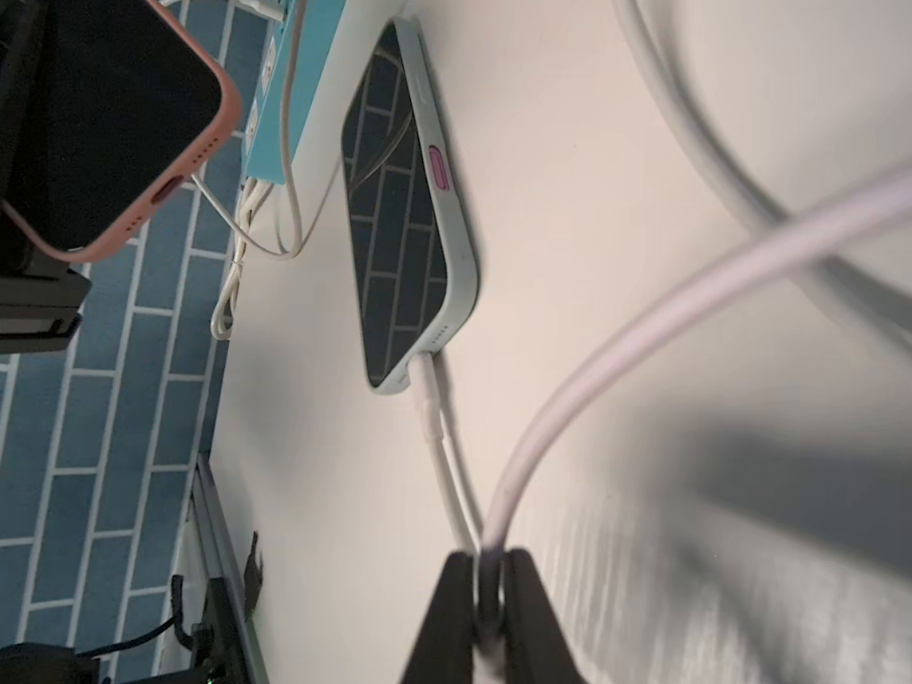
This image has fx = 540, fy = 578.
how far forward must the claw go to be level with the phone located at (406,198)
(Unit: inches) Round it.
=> 5
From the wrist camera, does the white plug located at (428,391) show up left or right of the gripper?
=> left
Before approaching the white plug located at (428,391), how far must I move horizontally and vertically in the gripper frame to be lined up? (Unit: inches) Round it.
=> 1 to the left, 1 down
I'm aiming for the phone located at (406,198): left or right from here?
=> left
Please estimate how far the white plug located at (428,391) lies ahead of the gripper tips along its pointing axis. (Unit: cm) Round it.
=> 8
